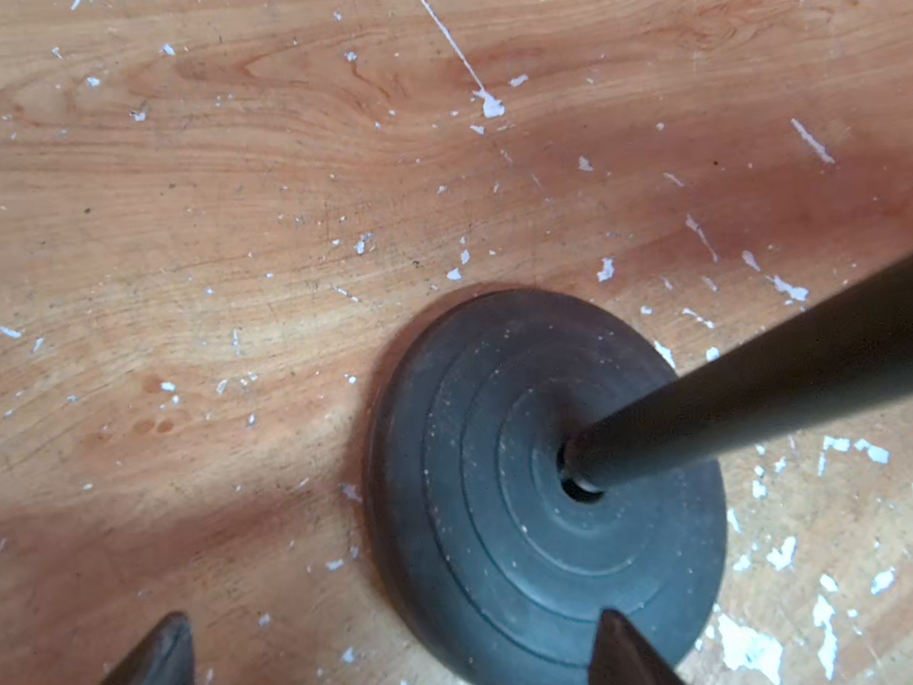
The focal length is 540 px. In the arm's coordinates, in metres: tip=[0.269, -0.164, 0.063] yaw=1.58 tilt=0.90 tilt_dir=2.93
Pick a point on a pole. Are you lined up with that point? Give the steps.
Pole: at (857, 336)
Going straight down, the gripper lands at: (343, 619)
Error right in the picture ~ 0.042 m
Error up in the picture ~ 0.034 m
Picture right, in the arm's axes = (cos(yaw), sin(yaw)) = (cos(1.58), sin(1.58)) = (-0.009, 1.000)
Picture up, in the arm's axes = (-sin(yaw), cos(yaw)) = (-1.000, -0.009)
Move = error right * picture right + error up * picture up = 0.042 * (-0.009, 1.000) + 0.034 * (-1.000, -0.009) = (-0.034, 0.042) m
Goal = tip + move = (0.269, -0.164) + (-0.034, 0.042) = (0.235, -0.122) m
Length of the move = sqrt((-0.034)**2 + 0.042**2) = 0.054 m
Lined up (within 0.02 m)? 0.054 >= 0.02, so no
